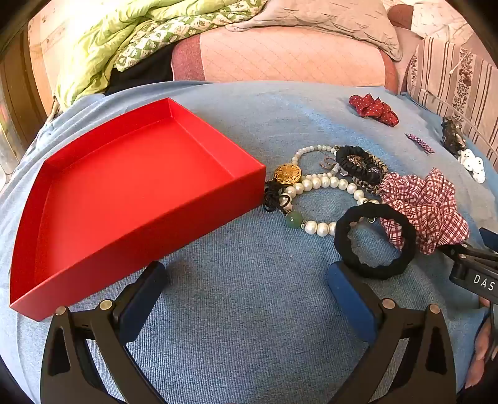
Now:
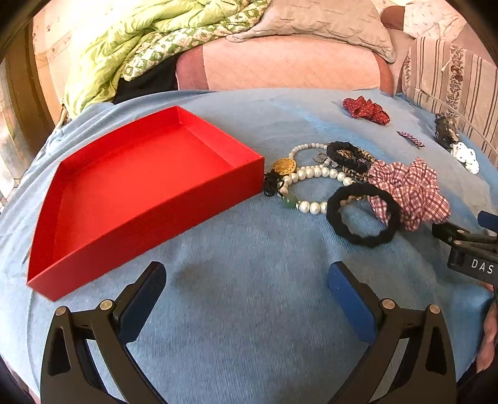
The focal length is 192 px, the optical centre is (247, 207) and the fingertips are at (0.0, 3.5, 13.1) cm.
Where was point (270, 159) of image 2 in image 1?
[271, 163]
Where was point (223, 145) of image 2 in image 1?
[219, 148]
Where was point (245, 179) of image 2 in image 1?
[244, 190]
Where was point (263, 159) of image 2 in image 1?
[264, 168]
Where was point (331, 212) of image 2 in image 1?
[340, 237]
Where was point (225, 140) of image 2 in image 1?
[222, 142]
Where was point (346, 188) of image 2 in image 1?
[358, 208]
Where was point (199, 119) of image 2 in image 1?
[192, 115]
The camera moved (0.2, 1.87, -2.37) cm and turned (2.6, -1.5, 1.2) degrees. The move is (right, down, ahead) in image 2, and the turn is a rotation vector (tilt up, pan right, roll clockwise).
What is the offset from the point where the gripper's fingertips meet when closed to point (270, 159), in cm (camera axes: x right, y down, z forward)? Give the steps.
In image 1: (271, 163)
Lens distortion: too large to triangulate
Estimated depth ≈ 20.8 cm
Right of the camera ≈ 2.5 cm
Down from the camera ≈ -5.4 cm
From the fingertips = (right, down, depth) − fingertips = (2.5, -5.4, 20.8) − (0.0, 3.5, 13.1) = (2.5, -8.9, 7.7) cm
If I closed now, would that point be between the fingertips? no
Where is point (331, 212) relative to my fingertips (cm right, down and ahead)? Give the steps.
In image 1: (340, 237)
Lens distortion: small
Without the rotation = (340, 237) rotated by (-2.6, 1.5, -1.2) degrees = (348, 244)
Shift in y = 244 − 212 = 32 px
Pixels from centre = 244 − 207 = 37 px
Depth = (focal length × move down − pixels from centre × move ahead) ÷ shift = (192 × 1.87 − 37 × (-2.37)) ÷ 32 = (359.04 − (-87.69)) ÷ 32 = 446.73 ÷ 32 = 14.0 cm
Right of the camera ≈ 6.6 cm
Down from the camera ≈ 0.4 cm
From the fingertips = (right, down, depth) − fingertips = (6.6, 0.4, 14.0) − (0.0, 3.5, 13.1) = (6.6, -3.1, 0.9) cm
If I closed now, would that point be between the fingertips? no
